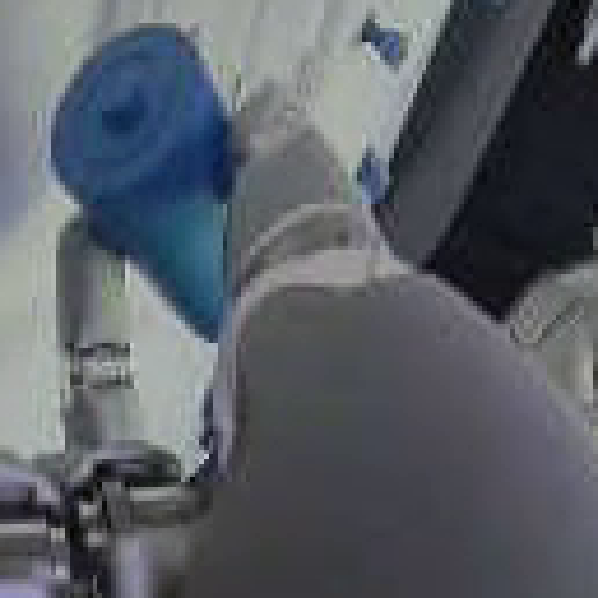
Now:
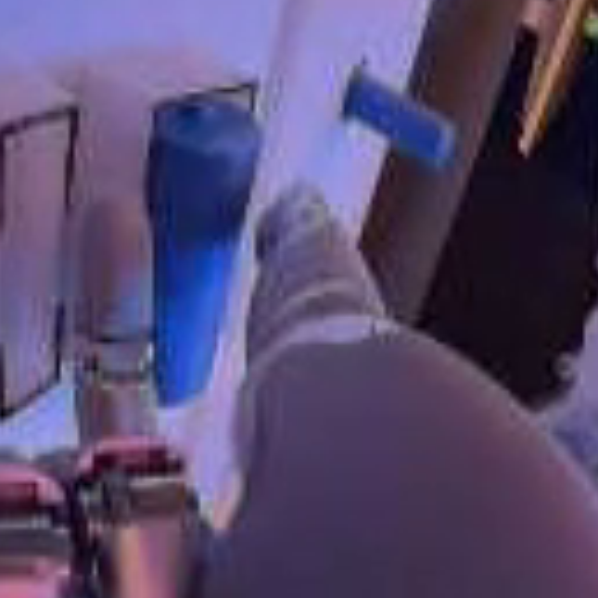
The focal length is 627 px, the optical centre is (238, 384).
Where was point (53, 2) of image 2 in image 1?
out of view
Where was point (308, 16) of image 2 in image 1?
out of view
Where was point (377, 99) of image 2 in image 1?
out of view
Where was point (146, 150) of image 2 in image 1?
out of view
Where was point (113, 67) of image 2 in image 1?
out of view
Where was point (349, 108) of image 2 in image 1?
out of view
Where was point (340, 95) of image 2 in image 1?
out of view
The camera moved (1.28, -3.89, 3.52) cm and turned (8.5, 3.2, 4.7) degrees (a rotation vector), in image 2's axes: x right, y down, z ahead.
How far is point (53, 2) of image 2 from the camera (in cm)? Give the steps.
Match in image 1: out of view, so can't triangulate
Estimated depth: about 11.1 cm
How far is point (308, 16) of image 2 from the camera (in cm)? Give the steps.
Match in image 1: out of view, so can't triangulate
Estimated depth: about 19.7 cm
